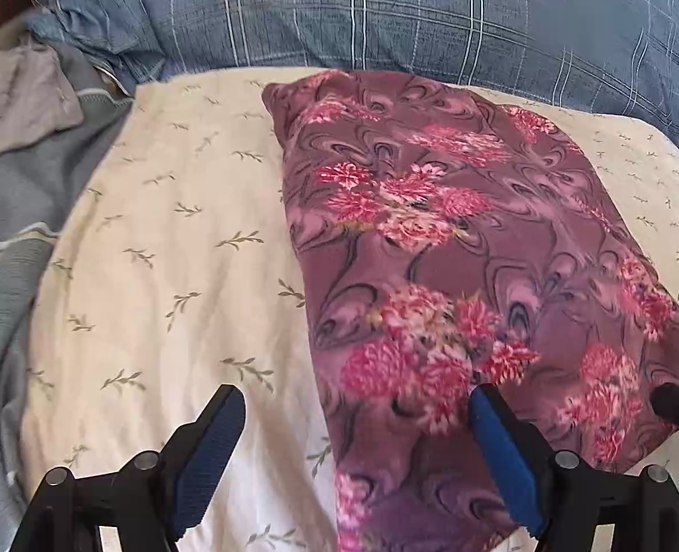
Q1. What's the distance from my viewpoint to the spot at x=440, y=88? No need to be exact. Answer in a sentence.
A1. From the lens, the spot at x=440, y=88 is about 21 cm away.

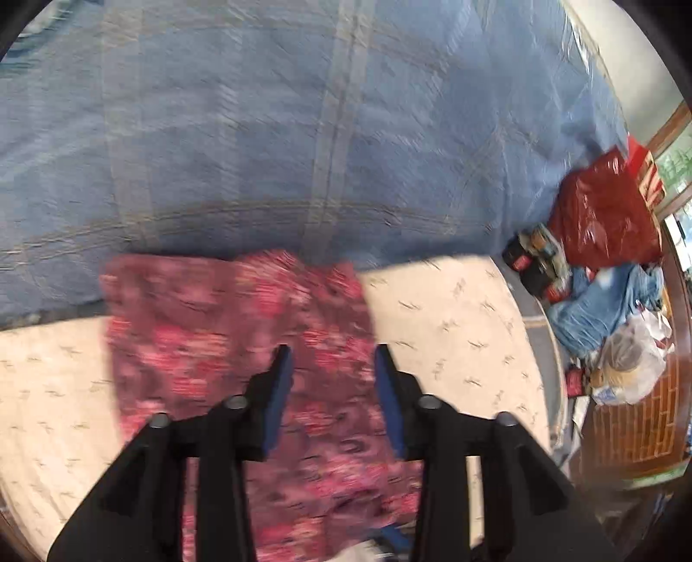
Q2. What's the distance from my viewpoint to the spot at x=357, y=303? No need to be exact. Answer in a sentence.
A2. From the lens, the spot at x=357, y=303 is about 24 cm away.

